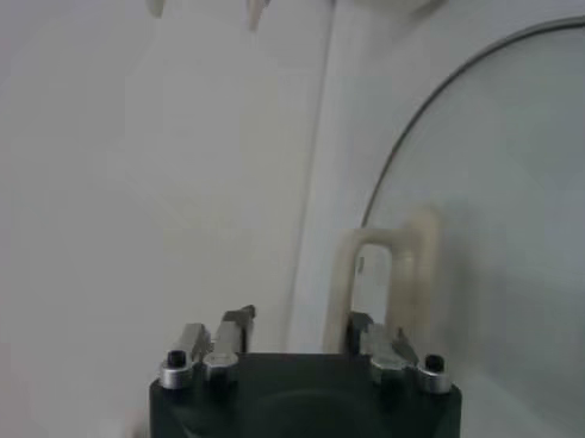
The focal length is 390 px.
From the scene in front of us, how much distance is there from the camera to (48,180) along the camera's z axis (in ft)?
1.649

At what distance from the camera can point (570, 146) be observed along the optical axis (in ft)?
0.559

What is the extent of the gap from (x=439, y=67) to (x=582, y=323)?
184 mm

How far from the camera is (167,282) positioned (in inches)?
21.11

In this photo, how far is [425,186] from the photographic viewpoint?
0.273 m

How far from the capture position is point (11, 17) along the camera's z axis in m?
0.484

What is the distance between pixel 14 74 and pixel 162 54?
0.189 m

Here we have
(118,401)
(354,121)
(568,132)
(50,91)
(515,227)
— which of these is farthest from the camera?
(118,401)

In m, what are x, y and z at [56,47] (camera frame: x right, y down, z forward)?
(-0.306, -0.223, 0.495)

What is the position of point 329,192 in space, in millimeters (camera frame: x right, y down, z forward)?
(44, -32, 472)

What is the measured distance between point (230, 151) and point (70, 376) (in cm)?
37.8

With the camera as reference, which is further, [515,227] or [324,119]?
[324,119]

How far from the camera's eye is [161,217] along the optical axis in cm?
53.0

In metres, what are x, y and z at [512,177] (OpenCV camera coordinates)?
(0.110, -0.021, 0.199)

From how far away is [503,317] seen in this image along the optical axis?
0.195 m

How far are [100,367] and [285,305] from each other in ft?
0.883

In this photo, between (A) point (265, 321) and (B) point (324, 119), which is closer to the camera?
(B) point (324, 119)

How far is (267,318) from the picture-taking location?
56.3 cm

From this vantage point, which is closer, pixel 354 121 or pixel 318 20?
pixel 354 121

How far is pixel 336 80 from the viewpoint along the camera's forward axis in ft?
1.595

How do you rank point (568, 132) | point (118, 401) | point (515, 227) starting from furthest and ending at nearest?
point (118, 401) → point (515, 227) → point (568, 132)

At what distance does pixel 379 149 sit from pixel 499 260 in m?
0.172

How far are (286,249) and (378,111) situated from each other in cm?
26.0
